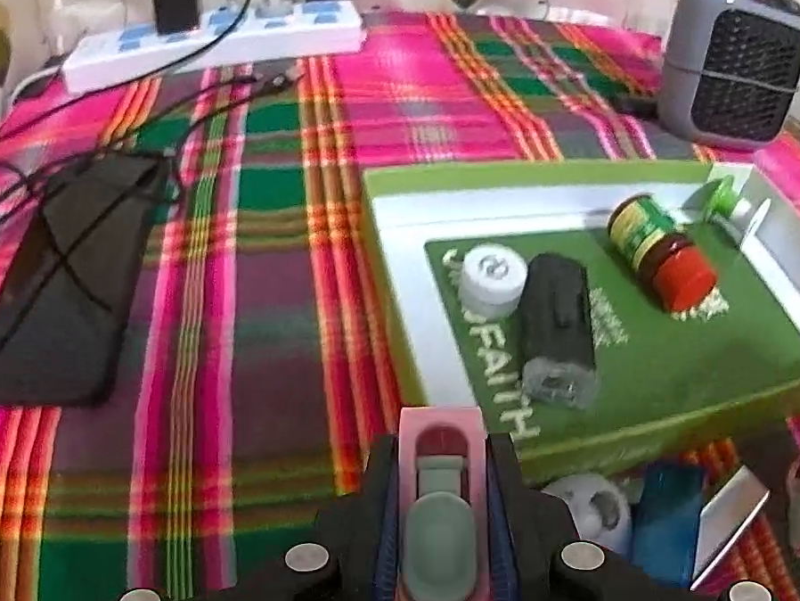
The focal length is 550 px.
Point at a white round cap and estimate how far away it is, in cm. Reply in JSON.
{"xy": [493, 272], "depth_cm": 22.2}
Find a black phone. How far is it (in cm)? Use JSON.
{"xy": [53, 336], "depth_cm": 19.3}
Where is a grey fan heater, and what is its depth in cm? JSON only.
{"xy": [736, 46], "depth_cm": 30.3}
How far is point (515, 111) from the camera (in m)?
0.366
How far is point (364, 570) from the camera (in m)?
0.077
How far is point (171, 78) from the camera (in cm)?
37.0
